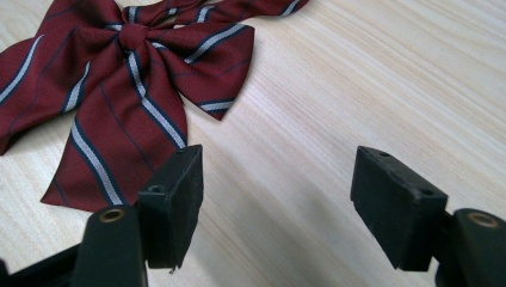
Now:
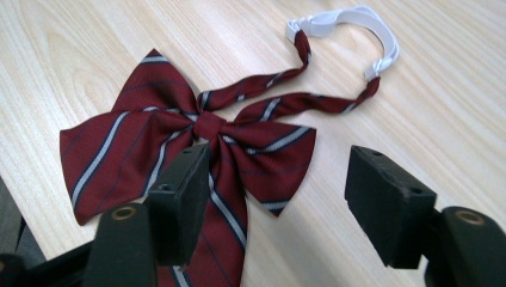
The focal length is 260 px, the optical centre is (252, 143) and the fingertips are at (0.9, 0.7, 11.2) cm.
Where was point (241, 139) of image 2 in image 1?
[170, 41]
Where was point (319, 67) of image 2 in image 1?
out of view
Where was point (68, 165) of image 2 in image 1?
out of view
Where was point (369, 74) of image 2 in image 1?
out of view
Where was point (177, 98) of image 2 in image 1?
[99, 11]
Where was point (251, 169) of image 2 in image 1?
[184, 71]
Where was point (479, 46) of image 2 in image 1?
out of view
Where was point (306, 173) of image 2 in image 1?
[247, 74]
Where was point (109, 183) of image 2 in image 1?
[26, 102]
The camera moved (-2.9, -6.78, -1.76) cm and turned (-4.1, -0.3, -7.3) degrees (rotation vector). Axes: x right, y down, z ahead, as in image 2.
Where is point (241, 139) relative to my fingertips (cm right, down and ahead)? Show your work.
In image 1: (170, 41)
Lens distortion: small
With the camera's turn undone = (170, 41) rotated by (4.1, 0.3, 7.3) degrees = (184, 9)
Shift in y = 9 - 139 = -130 px
Pixels from centre = 9 - 143 = -134 px
Depth = (focal length * move down - pixels from centre * move ahead) / shift = (260 * (-6.78) - (-134) * (-1.76)) / (-130) = (-1762.8 - 235.84) / (-130) = -1998.64 / (-130) = 15.4 cm
Right of the camera = (x - centre x) * depth / focal length = (241 - 252) * 15.4 / 260 = -0.7 cm
Down from the camera = (y - centre y) * depth / focal length = (139 - 143) * 15.4 / 260 = -0.2 cm
Offset = (right, down, depth) - fingertips = (-0.7, -0.2, 15.4) - (0.9, 0.7, 11.2) = (-1.6, -0.9, 4.2) cm
If I closed now, would that point be between the fingertips? no
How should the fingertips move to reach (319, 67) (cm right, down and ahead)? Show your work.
In image 1: out of view, so can't triangulate
Depth ≈ 18.5 cm
Right of the camera = (x - centre x) * depth / focal length = (319 - 252) * 18.5 / 260 = 4.8 cm
Down from the camera = (y - centre y) * depth / focal length = (67 - 143) * 18.5 / 260 = -5.4 cm
Offset = (right, down, depth) - fingertips = (4.8, -5.4, 18.5) - (0.9, 0.7, 11.2) = (3.9, -6.1, 7.3) cm
If I closed now, would that point be between the fingertips? no
